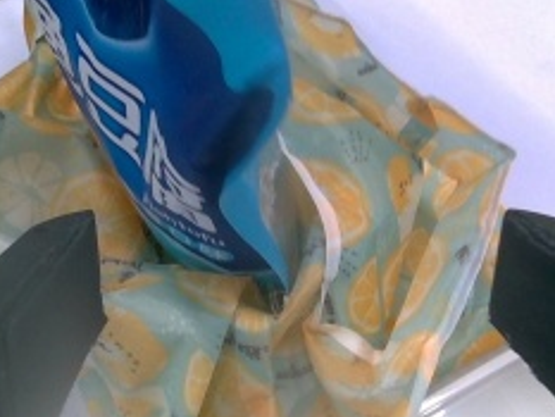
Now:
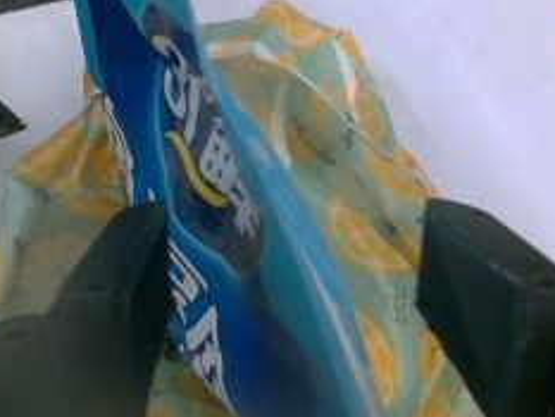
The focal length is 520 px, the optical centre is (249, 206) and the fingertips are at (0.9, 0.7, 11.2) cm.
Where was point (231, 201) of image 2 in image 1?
out of view
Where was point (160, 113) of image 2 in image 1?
out of view
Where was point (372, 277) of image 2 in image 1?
[325, 128]
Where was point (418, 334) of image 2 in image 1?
[381, 169]
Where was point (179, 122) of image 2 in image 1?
out of view
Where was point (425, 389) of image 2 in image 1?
[402, 222]
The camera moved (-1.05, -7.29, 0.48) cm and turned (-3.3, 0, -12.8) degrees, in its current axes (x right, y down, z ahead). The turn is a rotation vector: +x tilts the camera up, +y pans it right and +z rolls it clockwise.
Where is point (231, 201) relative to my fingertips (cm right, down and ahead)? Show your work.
In image 1: out of view, so can't triangulate
Depth by eye ≈ 11.4 cm
Right of the camera = (x − centre x) × depth / focal length = (231 − 249) × 11.4 / 520 = -0.4 cm
Down from the camera = (y − centre y) × depth / focal length = (201 − 206) × 11.4 / 520 = -0.1 cm
From the fingertips = (right, down, depth) − fingertips = (-0.4, -0.1, 11.4) − (0.9, 0.7, 11.2) = (-1.3, -0.8, 0.2) cm
Between the fingers? yes
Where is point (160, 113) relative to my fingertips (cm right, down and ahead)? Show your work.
In image 1: out of view, so can't triangulate
Depth by eye ≈ 13.6 cm
Right of the camera = (x − centre x) × depth / focal length = (160 − 249) × 13.6 / 520 = -2.3 cm
Down from the camera = (y − centre y) × depth / focal length = (113 − 206) × 13.6 / 520 = -2.4 cm
From the fingertips = (right, down, depth) − fingertips = (-2.3, -2.4, 13.6) − (0.9, 0.7, 11.2) = (-3.2, -3.1, 2.4) cm
Between the fingers? no
